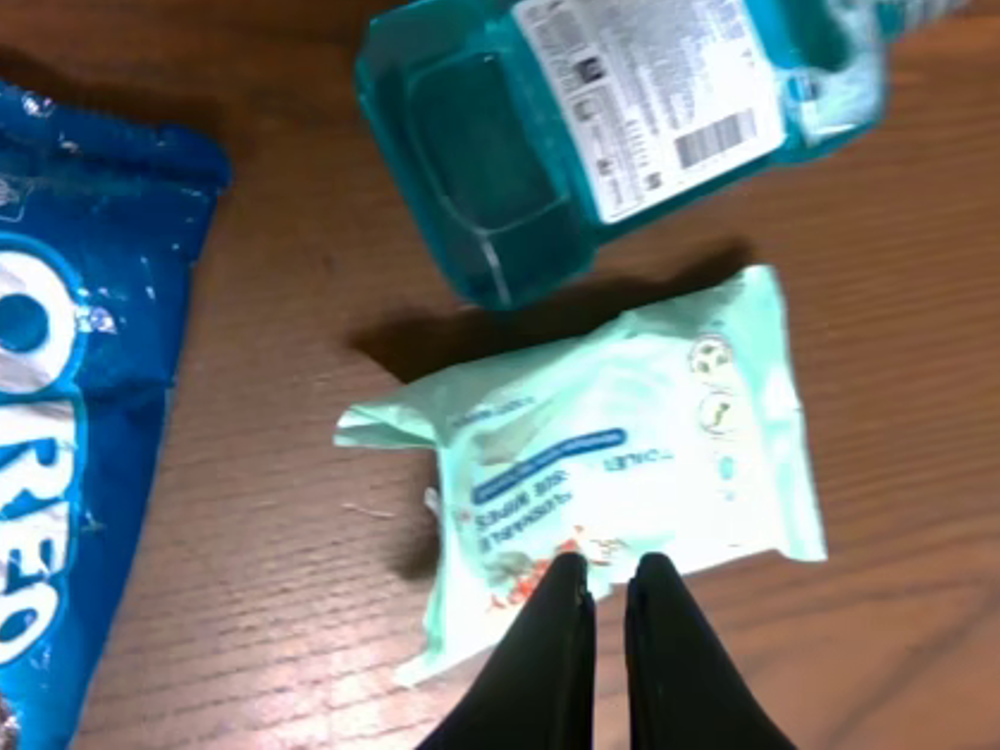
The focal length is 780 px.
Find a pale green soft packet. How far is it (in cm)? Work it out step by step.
Location: (616, 435)
Edges: (546, 346), (617, 582)
Apparent size = √((617 − 546)² + (582 − 346)²) = 246 px
Actual size ≈ 6.6 cm
Distance from the camera = focal length × actual size ÷ apparent size = 780 × 6.6 ÷ 246 = 20.9 cm
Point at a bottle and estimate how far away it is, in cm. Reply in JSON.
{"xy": [581, 96], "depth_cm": 18.3}
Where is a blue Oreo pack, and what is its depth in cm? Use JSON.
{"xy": [65, 197], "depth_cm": 16.3}
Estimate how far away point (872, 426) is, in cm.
25.7
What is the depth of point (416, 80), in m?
0.174
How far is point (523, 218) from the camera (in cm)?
18.2
